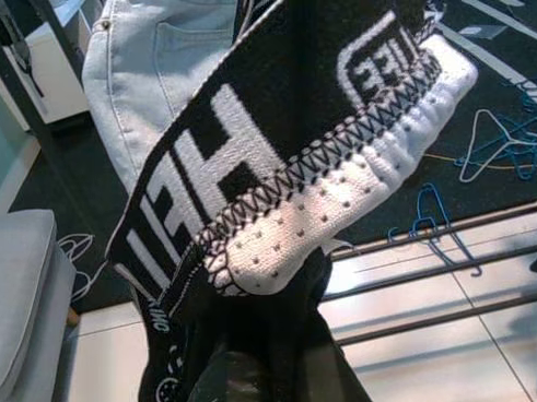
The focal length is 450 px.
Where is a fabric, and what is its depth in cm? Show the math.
Pixel: (324, 106)
Edge pixels: (204, 84), (355, 220)
Size in pixels = √((355 − 204)² + (220 − 84)²) = 203 px
Actual size ≈ 3.3 cm
Distance = focal length × actual size / size in pixels = 450 × 3.3 / 203 = 7.3 cm
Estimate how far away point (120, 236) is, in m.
0.100
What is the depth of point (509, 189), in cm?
100.2
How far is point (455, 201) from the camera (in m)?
1.024
